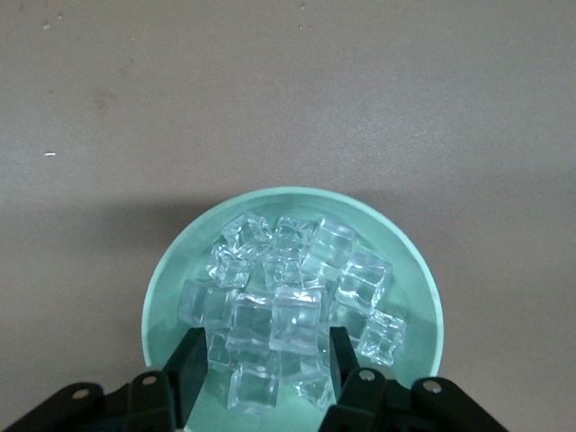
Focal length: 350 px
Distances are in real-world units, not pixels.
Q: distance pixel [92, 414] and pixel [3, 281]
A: 160 mm.
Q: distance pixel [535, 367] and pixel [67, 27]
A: 339 mm.
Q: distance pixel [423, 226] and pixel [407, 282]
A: 51 mm.
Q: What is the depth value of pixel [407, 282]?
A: 165 mm.
